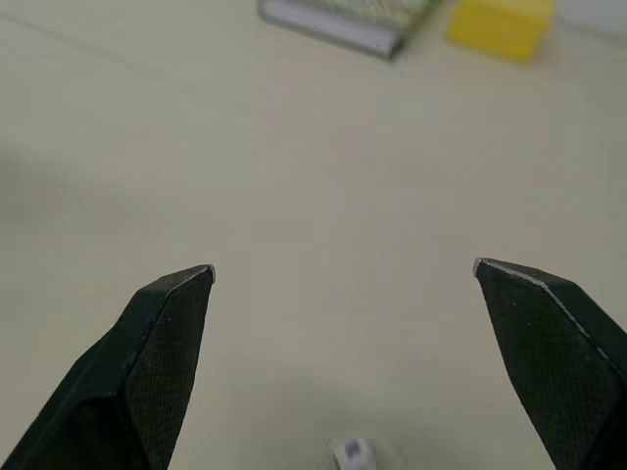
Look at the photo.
Depth estimate for the earbud @ [353, 452], please.
[a] 13.3 centimeters
[b] 8.5 centimeters
Answer:
a
the depth at point [596, 375]?
[a] 6.0 centimeters
[b] 3.4 centimeters
Answer:
a
how far away is point [190, 393] from the earbud @ [353, 452]
[a] 3.8 centimeters
[b] 7.5 centimeters
Answer:
b
How far away from the viewer does point [495, 292] sit?
[a] 16.8 centimeters
[b] 9.3 centimeters
Answer:
b
